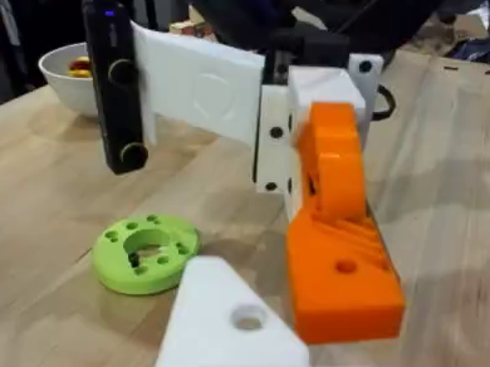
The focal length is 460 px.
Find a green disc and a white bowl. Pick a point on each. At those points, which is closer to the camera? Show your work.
Green disc: at (146, 246), depth ≈ 41.1 cm
White bowl: at (73, 88), depth ≈ 55.2 cm
Depths: 41.1 < 55.2
Closer: green disc
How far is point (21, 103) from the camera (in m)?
0.651
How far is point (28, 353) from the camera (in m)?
0.323
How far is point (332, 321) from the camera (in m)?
0.149
